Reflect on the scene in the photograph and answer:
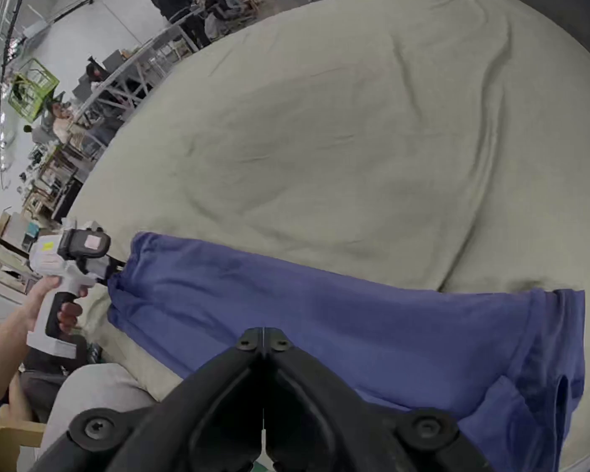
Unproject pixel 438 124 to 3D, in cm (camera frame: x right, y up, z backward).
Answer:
(18.5, 13.5, -24.7)

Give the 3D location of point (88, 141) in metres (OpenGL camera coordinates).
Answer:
(-2.179, 1.011, -1.755)

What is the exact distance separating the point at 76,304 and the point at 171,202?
9.41 inches

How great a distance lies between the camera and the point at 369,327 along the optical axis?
0.185 m

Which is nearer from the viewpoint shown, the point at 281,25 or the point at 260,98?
the point at 260,98

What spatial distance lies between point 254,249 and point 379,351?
0.169 metres

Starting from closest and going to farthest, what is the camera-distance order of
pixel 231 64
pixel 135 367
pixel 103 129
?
pixel 135 367 → pixel 231 64 → pixel 103 129

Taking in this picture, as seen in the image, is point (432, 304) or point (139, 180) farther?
point (139, 180)

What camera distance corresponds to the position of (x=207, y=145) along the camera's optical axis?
416 mm

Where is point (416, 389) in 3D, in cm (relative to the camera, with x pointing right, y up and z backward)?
(10.0, -12.0, -15.0)

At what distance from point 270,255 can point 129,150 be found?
0.735 metres

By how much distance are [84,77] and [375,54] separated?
3546mm

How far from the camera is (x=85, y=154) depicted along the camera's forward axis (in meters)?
1.827

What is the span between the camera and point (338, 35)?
1.511ft

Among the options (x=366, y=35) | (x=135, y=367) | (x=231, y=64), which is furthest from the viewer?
(x=231, y=64)

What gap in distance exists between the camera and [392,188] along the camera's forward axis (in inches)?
9.35

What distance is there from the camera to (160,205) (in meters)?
0.389

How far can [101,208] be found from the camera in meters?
0.530

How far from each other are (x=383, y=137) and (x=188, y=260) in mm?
291

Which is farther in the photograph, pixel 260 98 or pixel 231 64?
pixel 231 64

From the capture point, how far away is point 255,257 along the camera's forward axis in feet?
0.827

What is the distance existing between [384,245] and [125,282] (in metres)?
0.369

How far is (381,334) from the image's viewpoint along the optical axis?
0.587 ft
